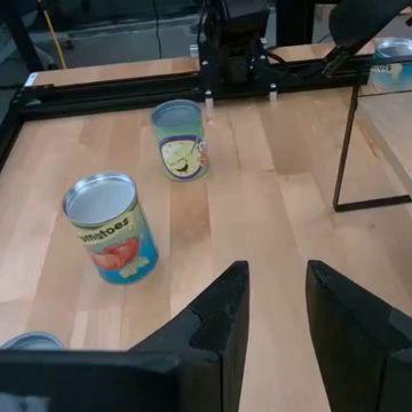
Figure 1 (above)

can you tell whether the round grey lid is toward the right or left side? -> left
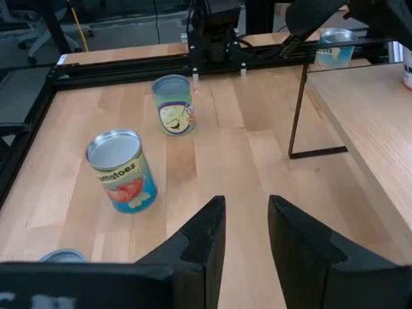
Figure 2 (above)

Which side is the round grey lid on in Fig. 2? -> left
